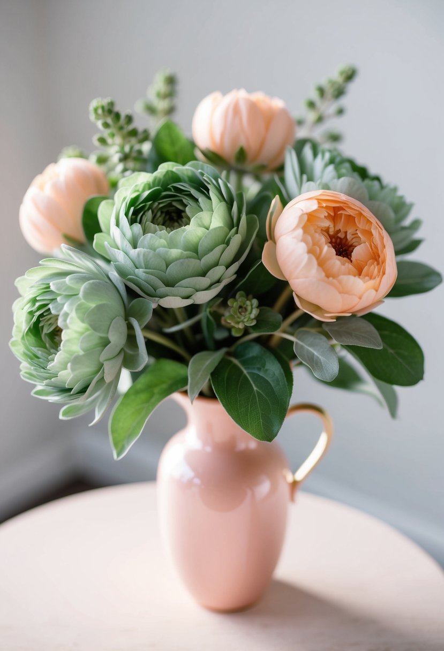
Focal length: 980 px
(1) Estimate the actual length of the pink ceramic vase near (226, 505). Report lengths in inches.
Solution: 6.7 inches
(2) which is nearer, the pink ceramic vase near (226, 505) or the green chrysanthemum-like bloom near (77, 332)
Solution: The green chrysanthemum-like bloom
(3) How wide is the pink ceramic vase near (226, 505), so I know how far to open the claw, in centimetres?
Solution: 10.6 centimetres
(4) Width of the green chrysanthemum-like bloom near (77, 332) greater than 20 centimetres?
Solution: No
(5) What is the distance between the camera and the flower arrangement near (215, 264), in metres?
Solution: 0.661 metres
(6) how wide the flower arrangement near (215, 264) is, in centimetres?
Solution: 29.7 centimetres
